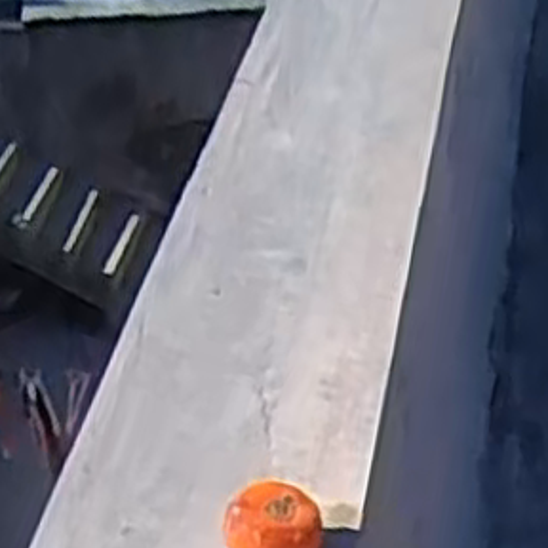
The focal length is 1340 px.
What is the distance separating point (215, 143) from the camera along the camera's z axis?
1131 mm

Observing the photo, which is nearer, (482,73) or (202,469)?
(202,469)

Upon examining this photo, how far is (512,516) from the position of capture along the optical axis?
1.190 m

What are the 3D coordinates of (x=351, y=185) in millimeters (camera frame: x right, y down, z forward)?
(60, -68, 1059)

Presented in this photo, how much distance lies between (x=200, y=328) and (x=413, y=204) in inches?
8.96

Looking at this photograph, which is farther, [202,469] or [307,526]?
[202,469]

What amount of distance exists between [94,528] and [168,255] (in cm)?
27.9

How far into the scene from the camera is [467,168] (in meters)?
1.378

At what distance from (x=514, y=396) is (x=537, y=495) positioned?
142mm

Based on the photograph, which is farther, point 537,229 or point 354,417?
point 537,229

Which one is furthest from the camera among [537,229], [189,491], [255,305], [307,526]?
[537,229]

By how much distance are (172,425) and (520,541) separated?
0.448 meters

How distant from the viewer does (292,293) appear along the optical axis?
3.148 feet

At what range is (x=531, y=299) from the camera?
1.439 m

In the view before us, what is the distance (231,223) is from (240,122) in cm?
17.5

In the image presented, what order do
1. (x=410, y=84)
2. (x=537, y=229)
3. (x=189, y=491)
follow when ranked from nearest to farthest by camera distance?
(x=189, y=491)
(x=410, y=84)
(x=537, y=229)

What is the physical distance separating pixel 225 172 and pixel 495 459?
1.292ft

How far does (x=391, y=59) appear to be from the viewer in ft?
3.963

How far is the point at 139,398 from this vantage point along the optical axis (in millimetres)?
848

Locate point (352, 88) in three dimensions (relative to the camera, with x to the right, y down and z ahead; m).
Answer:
(0.067, -0.157, 1.168)

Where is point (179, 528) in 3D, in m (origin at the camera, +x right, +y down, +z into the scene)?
(-0.055, 0.147, 0.769)

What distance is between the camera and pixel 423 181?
108.1 centimetres

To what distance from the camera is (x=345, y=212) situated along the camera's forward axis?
3.396ft
